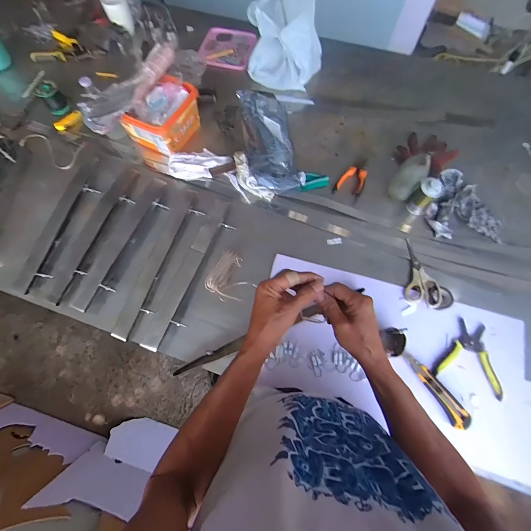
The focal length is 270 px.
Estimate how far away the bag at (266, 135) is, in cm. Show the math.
Opposite edges: (252, 90), (282, 193)
Actual size across the view ~ 31.7 cm
Apparent size = sqrt((282 - 252)**2 + (193 - 90)**2) = 107 px
Distance from the camera = focal length * actual size / apparent size = 270 * 31.7 / 107 = 80.0 cm
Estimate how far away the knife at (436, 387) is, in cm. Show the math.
Opposite edges: (402, 354), (468, 428)
Actual size across the view ~ 20.9 cm
Apparent size = sqrt((468 - 402)**2 + (428 - 354)**2) = 99 px
Distance from the camera = focal length * actual size / apparent size = 270 * 20.9 / 99 = 57.0 cm
